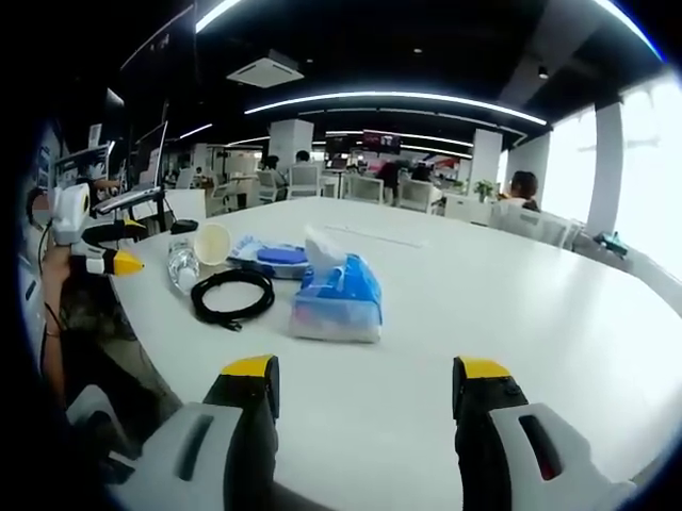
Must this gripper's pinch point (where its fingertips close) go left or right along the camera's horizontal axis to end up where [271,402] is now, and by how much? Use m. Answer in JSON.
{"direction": "left", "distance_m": 0.051}

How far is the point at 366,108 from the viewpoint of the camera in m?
4.579

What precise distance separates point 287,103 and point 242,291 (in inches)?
218.09

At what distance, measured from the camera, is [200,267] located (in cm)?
36.0

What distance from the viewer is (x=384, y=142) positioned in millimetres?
3678

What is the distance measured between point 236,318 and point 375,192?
286.2 centimetres

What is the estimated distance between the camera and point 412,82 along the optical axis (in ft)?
10.289

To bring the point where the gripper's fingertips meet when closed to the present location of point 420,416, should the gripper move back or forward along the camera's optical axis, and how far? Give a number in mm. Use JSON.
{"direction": "forward", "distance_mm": 28}

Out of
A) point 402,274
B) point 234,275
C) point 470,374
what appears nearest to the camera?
point 470,374

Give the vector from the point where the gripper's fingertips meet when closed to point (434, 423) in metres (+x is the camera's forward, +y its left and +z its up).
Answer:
(0.021, -0.053, -0.083)

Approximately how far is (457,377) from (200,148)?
6.477 m

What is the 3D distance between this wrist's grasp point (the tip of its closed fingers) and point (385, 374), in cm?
9.5

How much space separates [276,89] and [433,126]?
3.872m

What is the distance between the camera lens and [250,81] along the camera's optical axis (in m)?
2.931

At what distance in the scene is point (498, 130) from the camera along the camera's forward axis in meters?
4.239

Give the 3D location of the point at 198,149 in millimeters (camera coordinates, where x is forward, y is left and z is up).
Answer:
(4134, 4091, 2845)

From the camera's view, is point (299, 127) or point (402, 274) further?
point (299, 127)

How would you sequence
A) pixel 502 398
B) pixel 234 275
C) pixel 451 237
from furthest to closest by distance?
pixel 451 237
pixel 234 275
pixel 502 398

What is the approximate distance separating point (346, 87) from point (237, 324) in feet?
16.089

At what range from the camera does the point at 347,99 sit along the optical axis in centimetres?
421.6

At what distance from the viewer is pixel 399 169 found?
301.6 centimetres

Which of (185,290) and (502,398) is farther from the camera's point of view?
(185,290)

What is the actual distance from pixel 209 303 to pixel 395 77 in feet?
14.826

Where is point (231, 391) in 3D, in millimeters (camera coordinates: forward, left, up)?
(71, 53, -54)

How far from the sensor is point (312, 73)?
10.162ft

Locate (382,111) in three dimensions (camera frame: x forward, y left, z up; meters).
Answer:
(4.709, -0.564, 3.740)

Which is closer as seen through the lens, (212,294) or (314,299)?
(314,299)
